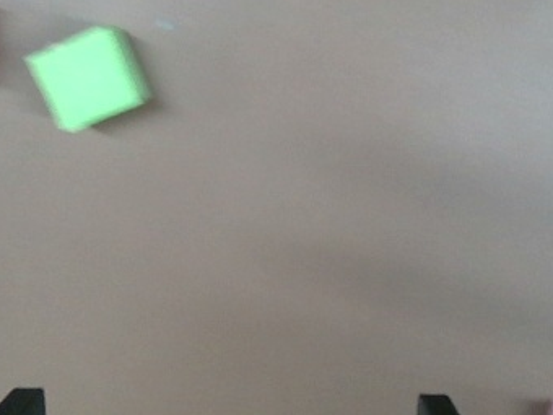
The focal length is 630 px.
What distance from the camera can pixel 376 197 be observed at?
1.841ft

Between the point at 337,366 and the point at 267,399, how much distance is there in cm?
7.4

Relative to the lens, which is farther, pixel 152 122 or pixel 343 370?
pixel 343 370

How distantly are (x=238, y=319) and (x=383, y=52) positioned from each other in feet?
0.887

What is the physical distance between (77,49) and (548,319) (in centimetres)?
48.7

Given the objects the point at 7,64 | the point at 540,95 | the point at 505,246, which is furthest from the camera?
the point at 505,246

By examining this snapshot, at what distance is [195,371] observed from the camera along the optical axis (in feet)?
1.950

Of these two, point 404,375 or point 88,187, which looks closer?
point 88,187

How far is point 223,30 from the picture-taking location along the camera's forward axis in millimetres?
515

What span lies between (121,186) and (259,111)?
0.446 ft

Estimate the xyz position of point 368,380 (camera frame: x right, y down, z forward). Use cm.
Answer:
(8.8, 16.4, 60.8)

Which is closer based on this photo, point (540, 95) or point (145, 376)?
point (540, 95)

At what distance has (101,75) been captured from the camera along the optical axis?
0.471 m

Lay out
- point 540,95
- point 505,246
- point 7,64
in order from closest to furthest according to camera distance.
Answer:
point 7,64
point 540,95
point 505,246

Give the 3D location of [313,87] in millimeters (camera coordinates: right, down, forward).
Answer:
(31, -102, 532)

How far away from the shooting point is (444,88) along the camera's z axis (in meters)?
0.539

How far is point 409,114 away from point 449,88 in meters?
0.041

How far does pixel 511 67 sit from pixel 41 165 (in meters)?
0.412

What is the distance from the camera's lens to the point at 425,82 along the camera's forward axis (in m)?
0.537

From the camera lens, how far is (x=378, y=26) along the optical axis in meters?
0.522

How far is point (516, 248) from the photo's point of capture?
1.911ft

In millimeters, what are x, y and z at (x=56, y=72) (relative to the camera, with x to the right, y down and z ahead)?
(-166, -102, 470)

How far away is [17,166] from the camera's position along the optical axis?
53.4 centimetres
